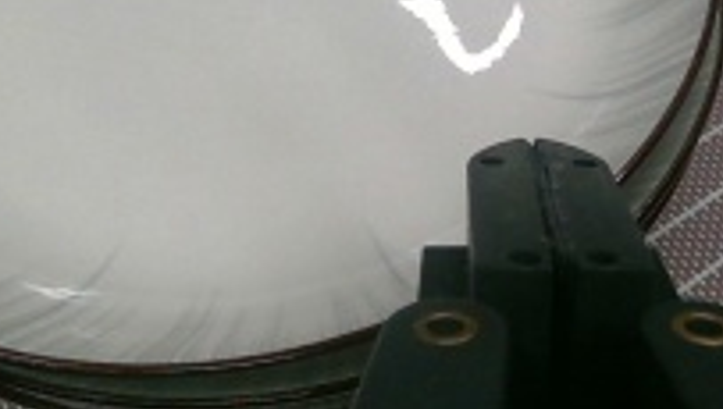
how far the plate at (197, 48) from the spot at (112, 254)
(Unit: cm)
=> 5.3 centimetres.
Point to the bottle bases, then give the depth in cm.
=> Not visible.
